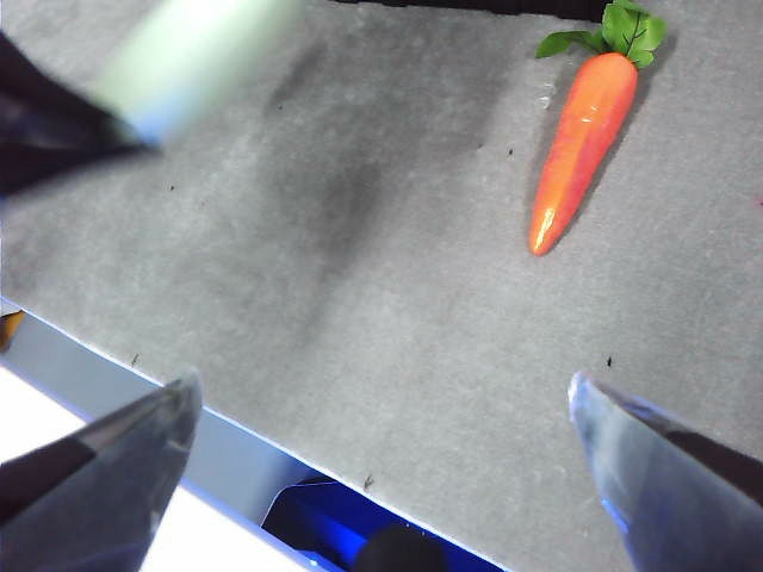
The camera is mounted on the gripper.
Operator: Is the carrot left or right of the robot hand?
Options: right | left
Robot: right
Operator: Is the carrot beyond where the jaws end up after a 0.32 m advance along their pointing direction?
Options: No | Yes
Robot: No
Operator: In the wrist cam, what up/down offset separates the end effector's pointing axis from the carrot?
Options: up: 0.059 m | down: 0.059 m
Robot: up: 0.059 m
